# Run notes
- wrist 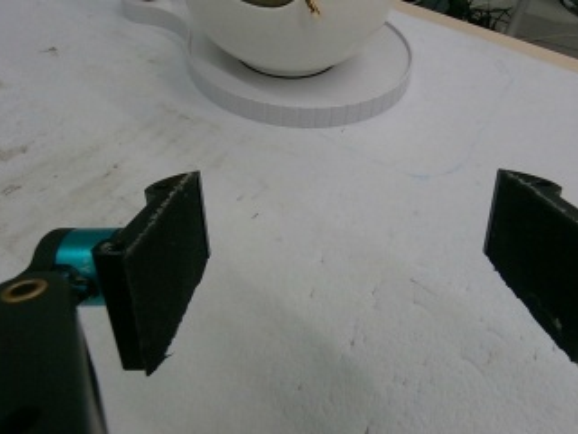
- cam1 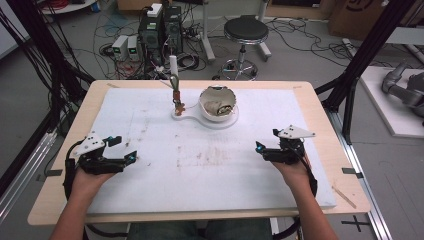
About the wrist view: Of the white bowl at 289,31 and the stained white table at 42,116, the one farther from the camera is the stained white table.
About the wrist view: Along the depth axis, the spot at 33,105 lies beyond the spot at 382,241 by 64mm.
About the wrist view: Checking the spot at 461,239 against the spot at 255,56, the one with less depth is the spot at 461,239.
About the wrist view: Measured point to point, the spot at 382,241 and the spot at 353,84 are 120mm apart.
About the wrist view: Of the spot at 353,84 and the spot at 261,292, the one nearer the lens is the spot at 261,292.
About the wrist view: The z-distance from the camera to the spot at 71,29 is 321mm.
